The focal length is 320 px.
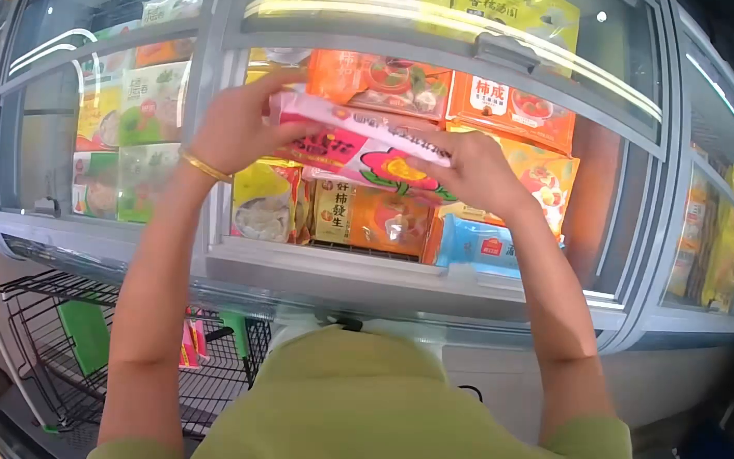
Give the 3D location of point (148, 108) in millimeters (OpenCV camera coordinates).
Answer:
(-498, -297, 571)

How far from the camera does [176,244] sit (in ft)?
0.773

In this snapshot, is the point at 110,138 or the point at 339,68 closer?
the point at 339,68

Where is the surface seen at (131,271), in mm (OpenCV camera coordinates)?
(-203, 31, 218)

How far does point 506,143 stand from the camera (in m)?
0.527

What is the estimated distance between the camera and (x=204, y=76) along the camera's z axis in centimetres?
33.2

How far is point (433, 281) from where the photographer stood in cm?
40.9

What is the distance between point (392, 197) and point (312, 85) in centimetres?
31.2

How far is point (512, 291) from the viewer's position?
0.402 meters

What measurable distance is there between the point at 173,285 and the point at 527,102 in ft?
2.079

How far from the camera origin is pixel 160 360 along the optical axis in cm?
21.9

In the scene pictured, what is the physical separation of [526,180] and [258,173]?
506mm

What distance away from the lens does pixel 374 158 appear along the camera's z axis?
36.2 centimetres

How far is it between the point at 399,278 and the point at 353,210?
355mm

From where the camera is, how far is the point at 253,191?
58.6 cm

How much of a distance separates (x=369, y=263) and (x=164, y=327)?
26.0 centimetres

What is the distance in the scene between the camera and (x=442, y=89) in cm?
55.7

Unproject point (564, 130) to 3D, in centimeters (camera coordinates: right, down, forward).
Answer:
(40.0, -21.0, 53.3)

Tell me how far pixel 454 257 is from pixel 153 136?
2.285 ft
